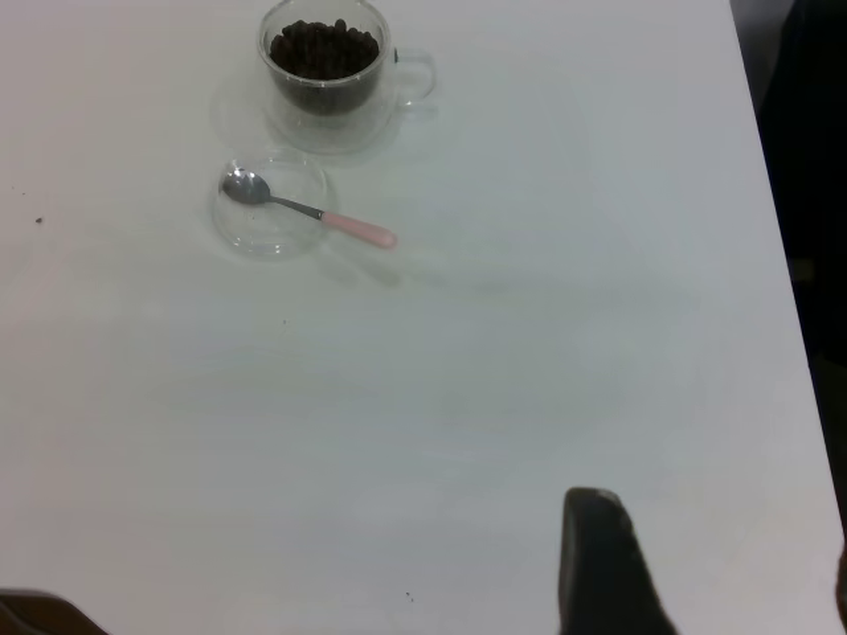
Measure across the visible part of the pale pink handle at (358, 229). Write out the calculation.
Real span ≈ 5.3 cm
Opposite edges: (321, 217), (394, 241)
Span in pixels = √((394 − 321)² + (241 − 217)²) = 77 px
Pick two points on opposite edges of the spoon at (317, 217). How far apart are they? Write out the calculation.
Real span ≈ 12.8 cm
Opposite edges: (223, 177), (388, 248)
Span in pixels = √((388 − 223)² + (248 − 177)²) = 180 px
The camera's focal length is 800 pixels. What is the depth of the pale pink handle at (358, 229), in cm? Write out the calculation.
Distance = focal length × real span / span in pixels = 800 × 5.3 / 77 = 55.1 cm
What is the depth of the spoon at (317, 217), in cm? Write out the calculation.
Distance = focal length × real span / span in pixels = 800 × 12.8 / 180 = 56.9 cm
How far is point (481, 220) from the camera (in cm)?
55.8
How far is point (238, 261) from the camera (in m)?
0.532
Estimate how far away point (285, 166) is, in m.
0.570
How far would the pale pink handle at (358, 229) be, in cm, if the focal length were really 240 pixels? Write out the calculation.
Distance = focal length × real span / span in pixels = 240 × 5.3 / 77 = 16.5 cm
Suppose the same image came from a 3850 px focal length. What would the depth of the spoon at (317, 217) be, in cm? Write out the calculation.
Distance = focal length × real span / span in pixels = 3850 × 12.8 / 180 = 273.8 cm
